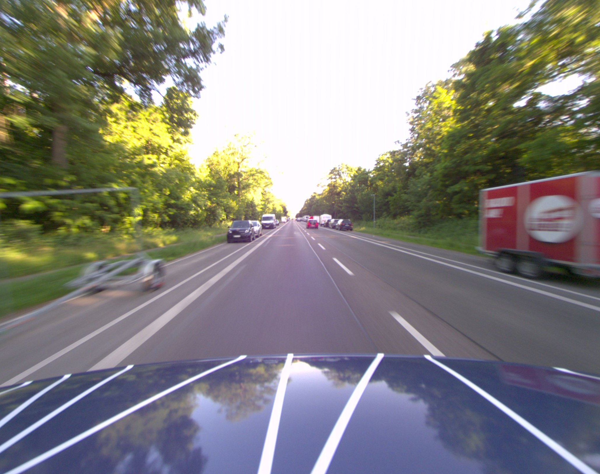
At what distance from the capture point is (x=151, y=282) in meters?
5.81

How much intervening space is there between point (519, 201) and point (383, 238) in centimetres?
1512

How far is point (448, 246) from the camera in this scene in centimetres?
1520

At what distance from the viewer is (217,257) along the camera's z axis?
11935 millimetres

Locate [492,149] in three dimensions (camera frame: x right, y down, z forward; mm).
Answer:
(13887, -6397, 19619)

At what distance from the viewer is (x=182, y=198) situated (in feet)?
77.2

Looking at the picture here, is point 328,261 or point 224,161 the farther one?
point 224,161

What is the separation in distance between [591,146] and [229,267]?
60.8 feet

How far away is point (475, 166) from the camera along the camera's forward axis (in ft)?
69.1

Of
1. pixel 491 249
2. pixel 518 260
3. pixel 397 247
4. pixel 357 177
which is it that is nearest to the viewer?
pixel 518 260

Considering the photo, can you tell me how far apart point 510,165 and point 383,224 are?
1862cm

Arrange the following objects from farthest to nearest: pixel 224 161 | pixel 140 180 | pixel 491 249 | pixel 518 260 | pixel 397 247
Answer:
1. pixel 224 161
2. pixel 140 180
3. pixel 397 247
4. pixel 491 249
5. pixel 518 260

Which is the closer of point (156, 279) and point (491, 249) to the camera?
point (156, 279)

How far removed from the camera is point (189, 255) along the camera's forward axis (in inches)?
512

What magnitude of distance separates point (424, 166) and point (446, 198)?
867cm

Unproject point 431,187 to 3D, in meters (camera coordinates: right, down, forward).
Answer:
(12.66, -4.86, 26.32)

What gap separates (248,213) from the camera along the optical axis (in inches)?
2287

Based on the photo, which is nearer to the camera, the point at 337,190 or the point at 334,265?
the point at 334,265

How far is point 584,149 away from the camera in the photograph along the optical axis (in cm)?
1438

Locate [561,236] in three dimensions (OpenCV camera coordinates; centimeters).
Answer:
(608, -2, 649)

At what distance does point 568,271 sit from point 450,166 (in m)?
18.8

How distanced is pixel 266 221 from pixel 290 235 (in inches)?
687

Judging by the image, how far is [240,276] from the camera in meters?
7.91
